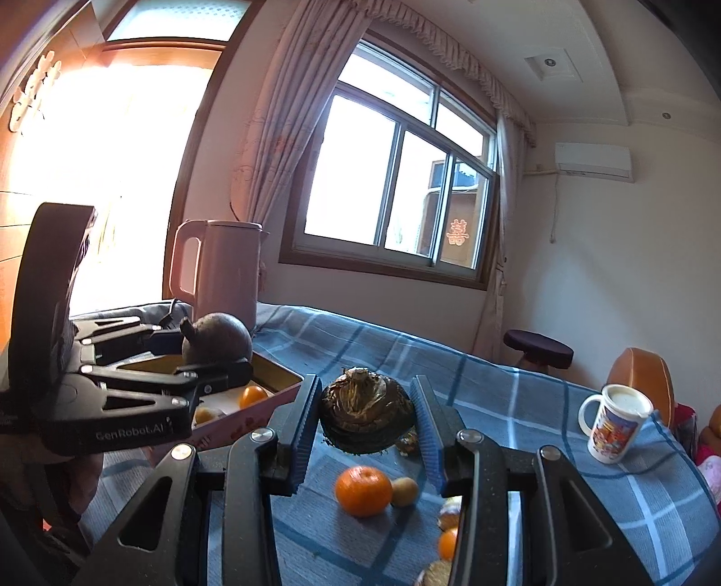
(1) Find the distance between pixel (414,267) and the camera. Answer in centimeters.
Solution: 180 centimeters
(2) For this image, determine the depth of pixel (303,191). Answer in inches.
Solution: 48 inches
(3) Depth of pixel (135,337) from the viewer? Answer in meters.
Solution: 0.14 meters
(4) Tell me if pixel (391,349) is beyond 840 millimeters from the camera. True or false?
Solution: false
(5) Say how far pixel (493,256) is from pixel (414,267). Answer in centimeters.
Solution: 97 centimeters
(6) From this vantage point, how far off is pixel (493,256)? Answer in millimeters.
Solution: 2265 millimeters
